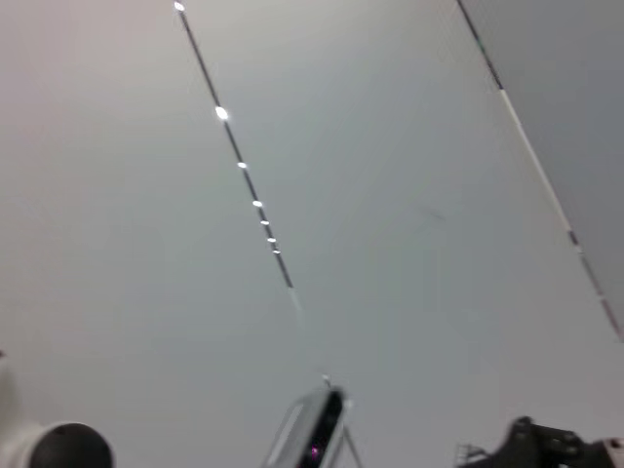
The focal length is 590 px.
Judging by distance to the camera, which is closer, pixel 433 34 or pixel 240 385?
pixel 240 385

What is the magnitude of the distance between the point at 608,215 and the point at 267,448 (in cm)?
53.3

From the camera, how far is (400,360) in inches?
31.80

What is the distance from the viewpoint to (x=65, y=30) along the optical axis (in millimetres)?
864

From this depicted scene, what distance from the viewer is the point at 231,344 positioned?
0.801 meters

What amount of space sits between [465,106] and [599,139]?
20.5 centimetres

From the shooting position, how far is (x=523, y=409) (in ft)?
2.641

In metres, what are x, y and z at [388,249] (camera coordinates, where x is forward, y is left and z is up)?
(0.833, -0.099, -0.020)

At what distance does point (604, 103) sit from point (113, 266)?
656mm

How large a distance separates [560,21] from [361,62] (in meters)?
0.278

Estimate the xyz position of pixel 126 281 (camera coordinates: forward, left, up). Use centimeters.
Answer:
(80.9, 26.2, -6.3)

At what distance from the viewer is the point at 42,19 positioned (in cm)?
86.5

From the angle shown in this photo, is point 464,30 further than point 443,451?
Yes

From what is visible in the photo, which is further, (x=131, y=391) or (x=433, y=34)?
(x=433, y=34)

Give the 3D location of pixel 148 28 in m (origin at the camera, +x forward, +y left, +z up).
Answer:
(0.872, 0.249, 0.303)

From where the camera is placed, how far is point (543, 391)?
0.810 m

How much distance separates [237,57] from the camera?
87.2 centimetres

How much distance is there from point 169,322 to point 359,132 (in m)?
0.379

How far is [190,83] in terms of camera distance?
2.826ft

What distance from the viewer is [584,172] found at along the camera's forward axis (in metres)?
0.773

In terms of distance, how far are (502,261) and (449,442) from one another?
25.7 cm
